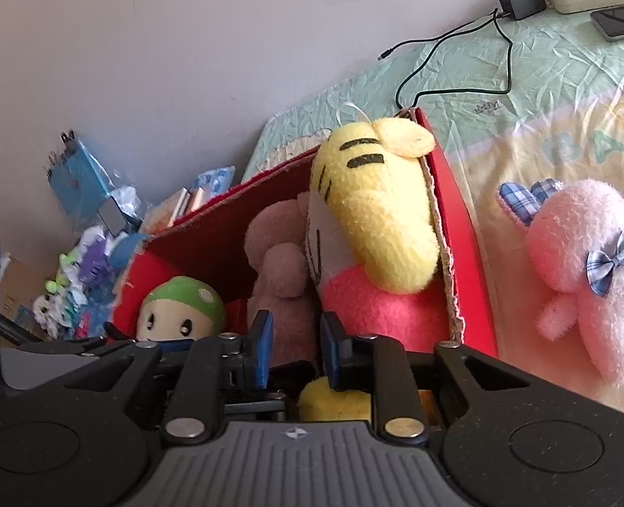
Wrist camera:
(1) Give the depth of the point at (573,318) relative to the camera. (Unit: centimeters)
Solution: 18.7
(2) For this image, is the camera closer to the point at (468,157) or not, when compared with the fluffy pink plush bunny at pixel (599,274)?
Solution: No
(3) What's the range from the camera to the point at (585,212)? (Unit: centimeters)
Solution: 17.1
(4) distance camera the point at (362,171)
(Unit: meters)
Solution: 0.162
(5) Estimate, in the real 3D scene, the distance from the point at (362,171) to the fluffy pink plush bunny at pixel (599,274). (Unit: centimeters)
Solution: 14.8
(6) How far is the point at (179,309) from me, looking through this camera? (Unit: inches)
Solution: 11.4
